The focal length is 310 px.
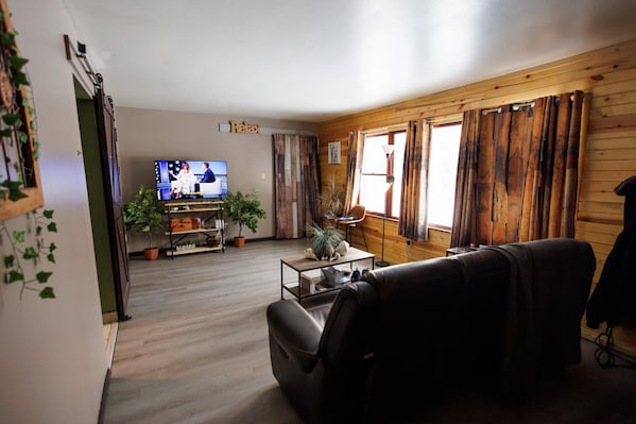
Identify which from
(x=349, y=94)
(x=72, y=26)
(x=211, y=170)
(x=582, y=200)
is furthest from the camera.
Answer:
(x=211, y=170)

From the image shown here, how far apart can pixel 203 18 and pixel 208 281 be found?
116 inches

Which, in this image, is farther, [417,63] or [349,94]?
[349,94]

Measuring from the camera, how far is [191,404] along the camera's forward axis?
190cm

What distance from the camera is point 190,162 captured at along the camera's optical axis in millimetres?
5167

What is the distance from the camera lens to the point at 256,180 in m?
6.04

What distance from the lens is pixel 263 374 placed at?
217cm

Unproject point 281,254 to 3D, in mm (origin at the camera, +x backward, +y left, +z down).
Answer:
(-5229, 607, 716)

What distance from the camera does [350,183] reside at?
17.6ft

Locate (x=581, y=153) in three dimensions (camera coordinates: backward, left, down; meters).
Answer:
(-2.63, -2.25, -0.50)

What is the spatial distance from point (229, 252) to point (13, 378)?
15.3 ft

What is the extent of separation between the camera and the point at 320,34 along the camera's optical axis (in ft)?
7.45

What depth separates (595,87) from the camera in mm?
2551

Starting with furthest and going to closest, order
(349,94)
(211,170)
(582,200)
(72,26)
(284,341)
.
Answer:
(211,170), (349,94), (582,200), (72,26), (284,341)

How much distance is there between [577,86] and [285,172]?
179 inches

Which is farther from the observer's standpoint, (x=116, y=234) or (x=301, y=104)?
(x=301, y=104)

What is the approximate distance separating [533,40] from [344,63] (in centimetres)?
149

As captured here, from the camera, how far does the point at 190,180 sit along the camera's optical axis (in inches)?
206

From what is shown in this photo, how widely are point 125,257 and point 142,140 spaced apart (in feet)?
7.84

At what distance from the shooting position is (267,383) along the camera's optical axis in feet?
6.85

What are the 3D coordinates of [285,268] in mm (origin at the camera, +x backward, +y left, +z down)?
(-4359, 461, 791)

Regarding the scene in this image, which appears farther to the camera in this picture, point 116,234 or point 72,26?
point 116,234

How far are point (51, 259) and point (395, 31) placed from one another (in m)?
2.34
